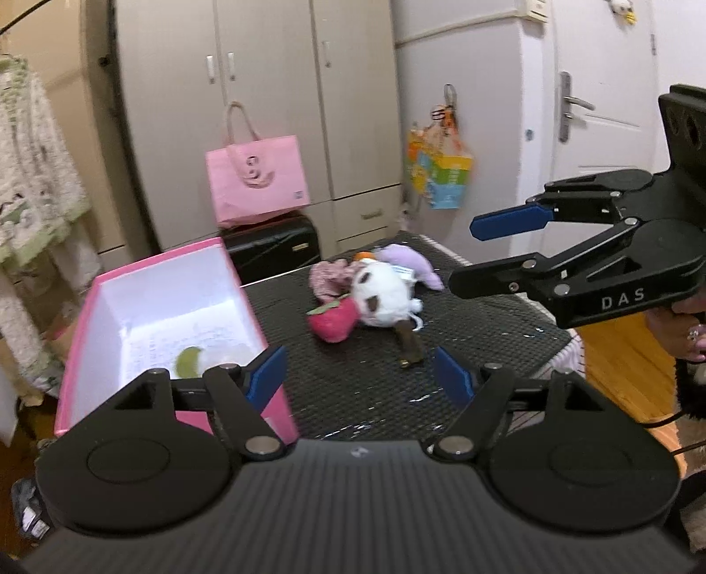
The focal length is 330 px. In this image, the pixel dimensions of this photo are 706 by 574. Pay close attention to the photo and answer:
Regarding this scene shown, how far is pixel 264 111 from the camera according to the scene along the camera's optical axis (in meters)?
1.019

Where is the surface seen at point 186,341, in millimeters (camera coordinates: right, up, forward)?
(-235, -95, 405)

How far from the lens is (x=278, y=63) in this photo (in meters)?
0.959

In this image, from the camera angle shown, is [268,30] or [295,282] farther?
[268,30]

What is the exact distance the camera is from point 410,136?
3.648 feet

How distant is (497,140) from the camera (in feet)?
2.800

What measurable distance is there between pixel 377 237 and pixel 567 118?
3.161 ft

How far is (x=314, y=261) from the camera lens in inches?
43.63

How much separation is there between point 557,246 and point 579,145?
1.182 feet

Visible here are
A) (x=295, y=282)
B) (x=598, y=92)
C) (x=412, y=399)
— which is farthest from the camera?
(x=598, y=92)

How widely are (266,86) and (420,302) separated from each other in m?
0.964

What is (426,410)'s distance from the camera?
1.001 ft

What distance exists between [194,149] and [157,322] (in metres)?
0.763

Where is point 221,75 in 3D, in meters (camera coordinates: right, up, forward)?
(-0.452, 0.659, 0.891)

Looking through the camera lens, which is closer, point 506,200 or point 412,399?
point 412,399

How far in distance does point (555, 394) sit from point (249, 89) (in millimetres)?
1182

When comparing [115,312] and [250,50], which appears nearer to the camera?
[115,312]

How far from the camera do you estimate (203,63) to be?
840 millimetres

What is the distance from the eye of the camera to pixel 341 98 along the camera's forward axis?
112.4cm

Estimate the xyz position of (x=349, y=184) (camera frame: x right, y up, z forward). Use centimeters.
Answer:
(-2.9, 36.0, 130.9)

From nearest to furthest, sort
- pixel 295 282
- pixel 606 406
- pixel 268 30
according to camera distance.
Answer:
pixel 606 406, pixel 295 282, pixel 268 30

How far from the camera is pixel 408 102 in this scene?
1.213 metres

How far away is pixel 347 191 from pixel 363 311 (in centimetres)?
99.7
